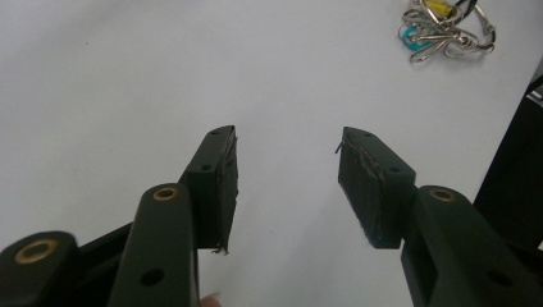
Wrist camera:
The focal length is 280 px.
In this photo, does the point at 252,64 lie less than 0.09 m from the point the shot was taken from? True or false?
False.

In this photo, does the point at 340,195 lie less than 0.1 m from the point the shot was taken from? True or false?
False.

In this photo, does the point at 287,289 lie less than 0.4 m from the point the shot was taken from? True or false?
True.

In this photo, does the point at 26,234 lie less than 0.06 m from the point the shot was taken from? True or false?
False.

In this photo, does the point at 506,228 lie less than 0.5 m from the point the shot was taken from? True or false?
True.

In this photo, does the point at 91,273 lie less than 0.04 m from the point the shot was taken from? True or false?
False.

